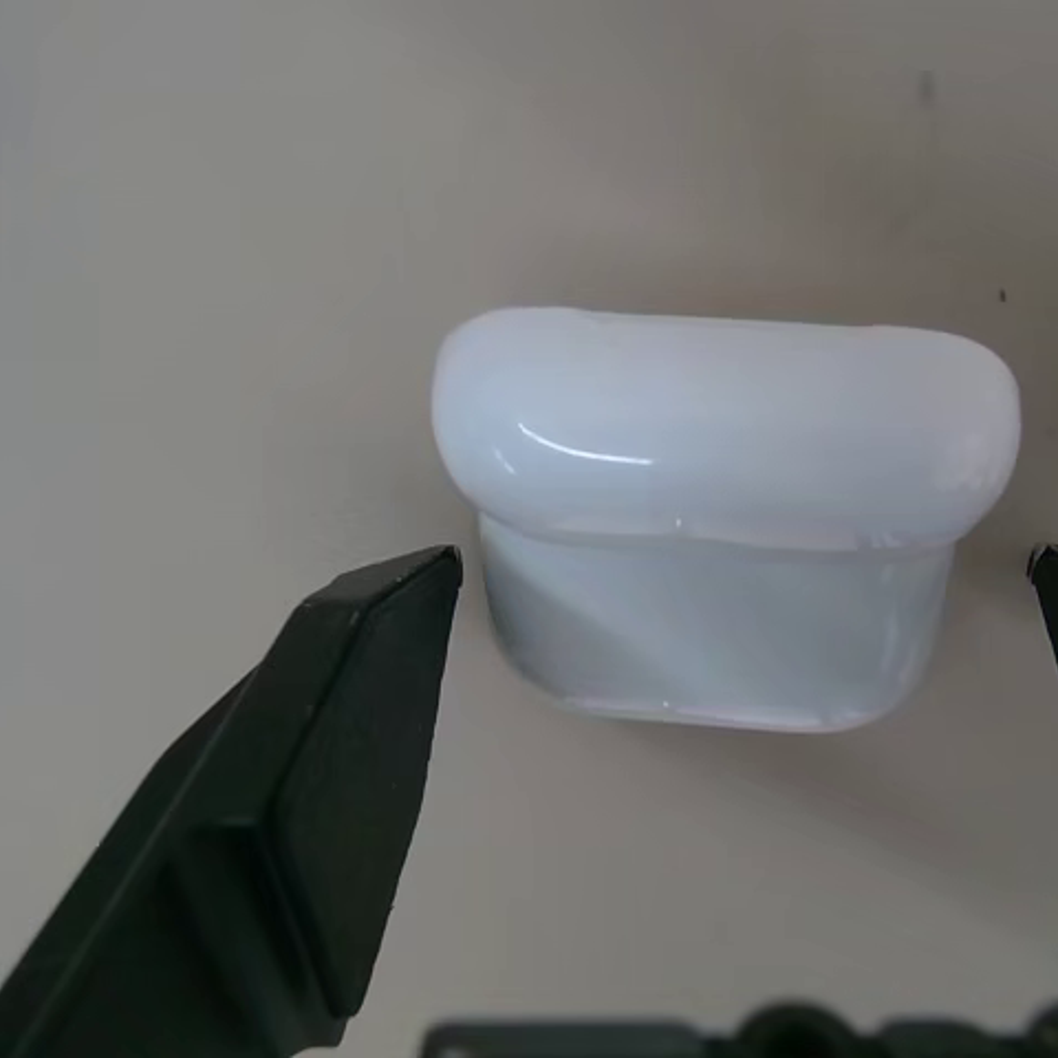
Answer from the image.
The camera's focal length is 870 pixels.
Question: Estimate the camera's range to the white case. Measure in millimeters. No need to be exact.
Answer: 78

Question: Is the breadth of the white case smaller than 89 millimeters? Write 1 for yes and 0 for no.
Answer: 1

